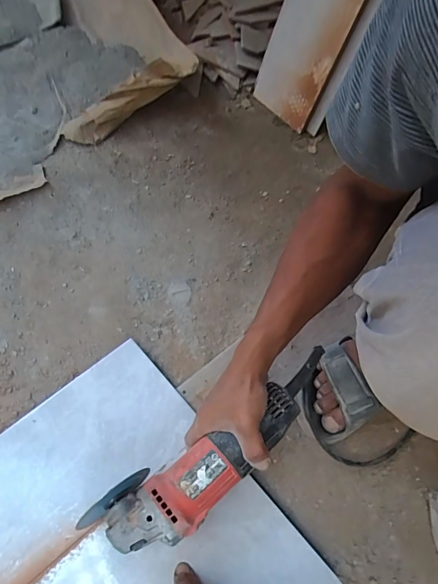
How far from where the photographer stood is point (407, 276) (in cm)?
21.1

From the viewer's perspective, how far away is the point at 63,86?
866mm

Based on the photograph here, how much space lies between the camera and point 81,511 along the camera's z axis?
0.42m

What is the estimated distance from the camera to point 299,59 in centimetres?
80.1

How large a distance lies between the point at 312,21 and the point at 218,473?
0.81 metres

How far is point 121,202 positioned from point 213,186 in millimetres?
182

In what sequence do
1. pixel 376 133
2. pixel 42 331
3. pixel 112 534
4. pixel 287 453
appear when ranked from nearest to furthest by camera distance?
pixel 376 133 < pixel 112 534 < pixel 287 453 < pixel 42 331

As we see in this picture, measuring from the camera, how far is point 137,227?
2.236 feet

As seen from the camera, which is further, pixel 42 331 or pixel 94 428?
pixel 42 331

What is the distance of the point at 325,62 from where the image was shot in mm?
764

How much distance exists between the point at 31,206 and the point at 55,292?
202 millimetres

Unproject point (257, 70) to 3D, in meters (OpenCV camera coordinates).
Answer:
(0.080, -0.491, 0.908)

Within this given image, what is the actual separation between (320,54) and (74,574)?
35.88 inches

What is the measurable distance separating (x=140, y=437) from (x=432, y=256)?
1.322 ft

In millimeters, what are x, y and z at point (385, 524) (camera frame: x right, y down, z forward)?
(206, 294, 474)

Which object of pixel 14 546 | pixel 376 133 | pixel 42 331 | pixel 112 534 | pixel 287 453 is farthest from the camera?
pixel 42 331

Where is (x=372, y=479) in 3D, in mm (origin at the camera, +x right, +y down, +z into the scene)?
(200, 249, 502)

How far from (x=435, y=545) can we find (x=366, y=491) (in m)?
0.09

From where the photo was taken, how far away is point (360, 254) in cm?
41.2

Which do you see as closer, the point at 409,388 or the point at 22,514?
the point at 409,388

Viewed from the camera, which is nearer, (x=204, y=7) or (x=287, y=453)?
(x=287, y=453)

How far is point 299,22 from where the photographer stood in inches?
31.37

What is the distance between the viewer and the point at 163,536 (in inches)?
13.91
